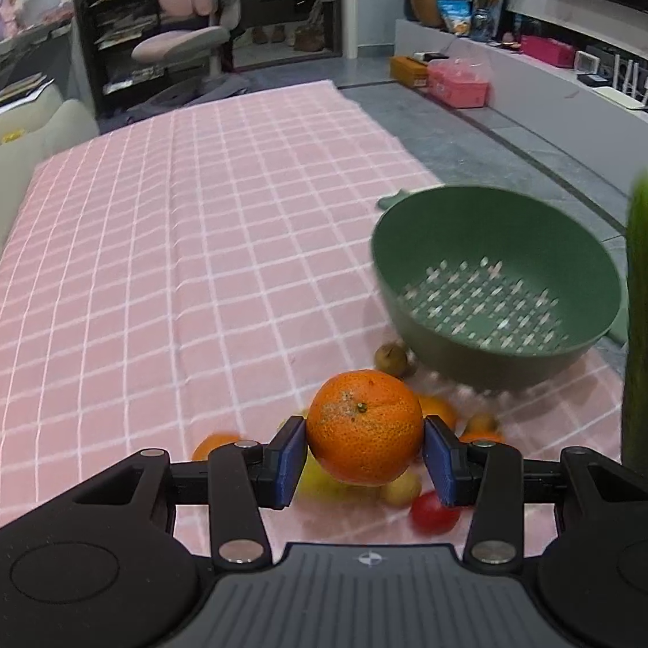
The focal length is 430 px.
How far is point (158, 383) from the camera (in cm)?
31.8
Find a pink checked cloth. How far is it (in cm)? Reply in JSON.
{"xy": [166, 285], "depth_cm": 39.5}
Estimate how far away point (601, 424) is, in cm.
29.6
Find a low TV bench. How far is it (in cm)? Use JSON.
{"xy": [626, 113], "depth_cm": 118.0}
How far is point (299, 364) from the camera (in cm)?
33.5
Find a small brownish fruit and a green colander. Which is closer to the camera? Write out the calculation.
Small brownish fruit: at (393, 357), depth ≈ 31.4 cm
Green colander: at (425, 239), depth ≈ 37.5 cm
Compare the depths: 31.4 < 37.5
Closer to the camera: small brownish fruit
